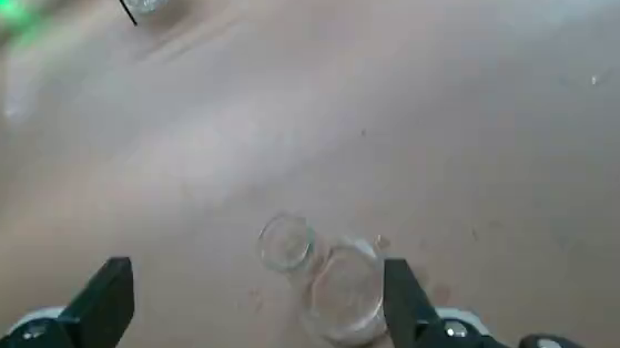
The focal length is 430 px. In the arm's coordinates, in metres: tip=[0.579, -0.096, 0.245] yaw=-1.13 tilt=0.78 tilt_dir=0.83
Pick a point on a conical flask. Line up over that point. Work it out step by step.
Conical flask: at (348, 294)
Going straight down, the gripper lands at: (383, 338)
Gap right in the image ≈ -0.025 m
Gap up in the image ≈ 0.035 m
Image right, in the arm's axes = (cos(yaw), sin(yaw)) = (cos(-1.13), sin(-1.13)) = (0.427, -0.904)
Image up, in the arm's axes = (-sin(yaw), cos(yaw)) = (0.904, 0.427)
Move = gap right × image right + gap up × image up = -0.025 × (0.427, -0.904) + 0.035 × (0.904, 0.427) = (0.021, 0.038) m
Goal = tip + move = (0.579, -0.096) + (0.021, 0.038) = (0.600, -0.058) m
Length of the move = √(0.021² + 0.038²) = 0.043 m
Lined up to begin with (within 0.02 m)? 0.043 ≥ 0.02, so no
